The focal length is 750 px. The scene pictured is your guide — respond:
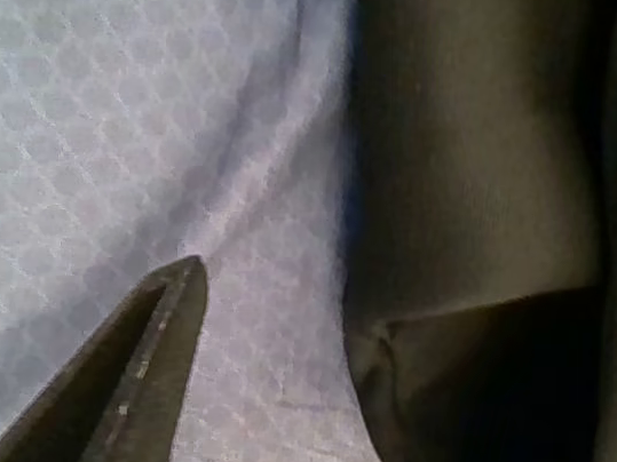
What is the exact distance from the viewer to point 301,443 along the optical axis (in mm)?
197

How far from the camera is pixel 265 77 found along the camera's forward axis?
0.172 meters

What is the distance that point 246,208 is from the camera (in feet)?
0.572

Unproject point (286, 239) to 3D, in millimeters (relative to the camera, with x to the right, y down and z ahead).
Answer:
(-5, 2, 183)

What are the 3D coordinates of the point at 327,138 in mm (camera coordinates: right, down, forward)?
(5, -22, 182)

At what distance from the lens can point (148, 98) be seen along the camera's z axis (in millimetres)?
160

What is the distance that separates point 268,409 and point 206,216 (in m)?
0.054

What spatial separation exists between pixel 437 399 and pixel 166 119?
0.103 metres

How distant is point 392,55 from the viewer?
163mm

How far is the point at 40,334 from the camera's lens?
0.155 meters

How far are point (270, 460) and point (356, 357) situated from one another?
0.035 metres

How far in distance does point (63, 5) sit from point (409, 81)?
0.069m

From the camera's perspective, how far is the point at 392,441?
20.4 centimetres

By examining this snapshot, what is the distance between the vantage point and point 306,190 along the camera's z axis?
0.182 meters

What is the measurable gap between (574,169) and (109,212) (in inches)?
4.01

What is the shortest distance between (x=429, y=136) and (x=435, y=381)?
0.075 metres

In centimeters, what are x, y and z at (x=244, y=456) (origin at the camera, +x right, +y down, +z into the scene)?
(-1.6, 5.8, 18.8)

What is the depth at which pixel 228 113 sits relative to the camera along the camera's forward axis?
16.9 centimetres
